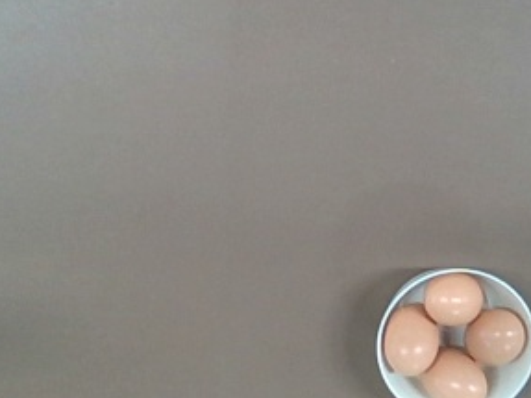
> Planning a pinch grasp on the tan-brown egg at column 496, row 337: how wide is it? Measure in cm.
I'd estimate 4.4 cm.
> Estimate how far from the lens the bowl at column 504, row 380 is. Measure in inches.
Somewhere near 21.3 in.
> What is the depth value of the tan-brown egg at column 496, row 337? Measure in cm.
Roughly 52.5 cm from the viewpoint.
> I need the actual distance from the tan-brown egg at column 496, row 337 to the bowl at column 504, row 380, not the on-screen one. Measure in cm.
It comes to 4.0 cm.
